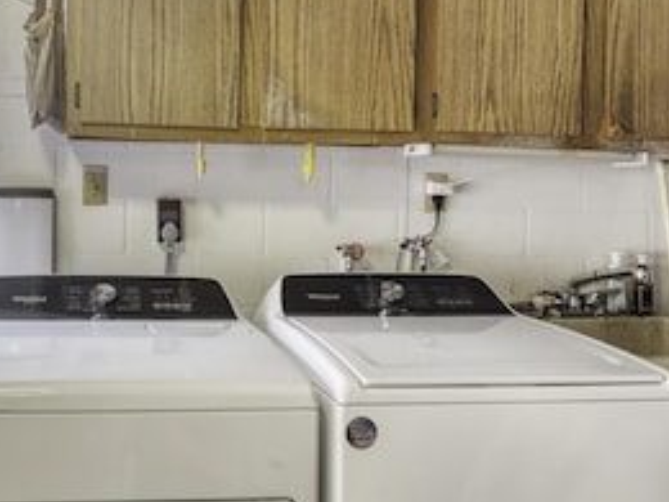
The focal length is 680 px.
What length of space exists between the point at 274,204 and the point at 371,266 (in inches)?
14.0

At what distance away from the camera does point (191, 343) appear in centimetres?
146

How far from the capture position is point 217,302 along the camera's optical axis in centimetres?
178

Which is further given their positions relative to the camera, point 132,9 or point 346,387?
point 132,9

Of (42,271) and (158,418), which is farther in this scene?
(42,271)

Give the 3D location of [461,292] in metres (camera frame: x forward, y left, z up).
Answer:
(2.02, -0.31, -0.10)

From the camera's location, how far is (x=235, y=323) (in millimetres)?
1707

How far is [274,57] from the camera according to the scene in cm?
176

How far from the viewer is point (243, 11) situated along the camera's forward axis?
1726 mm

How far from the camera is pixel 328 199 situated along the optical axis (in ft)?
7.11

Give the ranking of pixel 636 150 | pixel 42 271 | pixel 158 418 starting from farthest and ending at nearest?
pixel 636 150 > pixel 42 271 > pixel 158 418

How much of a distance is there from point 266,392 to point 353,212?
1035 mm

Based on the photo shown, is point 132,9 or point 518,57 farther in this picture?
point 518,57

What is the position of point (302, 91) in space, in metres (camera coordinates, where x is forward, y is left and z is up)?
(1.80, 0.09, 0.42)

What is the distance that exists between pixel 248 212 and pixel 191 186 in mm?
190

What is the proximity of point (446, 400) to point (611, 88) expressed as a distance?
45.6 inches

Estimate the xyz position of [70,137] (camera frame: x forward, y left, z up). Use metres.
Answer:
(1.70, 0.70, 0.30)

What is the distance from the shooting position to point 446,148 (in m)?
2.18

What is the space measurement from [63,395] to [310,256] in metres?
1.14

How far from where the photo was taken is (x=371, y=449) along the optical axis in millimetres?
1285

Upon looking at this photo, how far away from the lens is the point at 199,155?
194 cm

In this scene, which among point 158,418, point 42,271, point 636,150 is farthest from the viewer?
point 636,150

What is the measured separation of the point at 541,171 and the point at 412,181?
0.42m
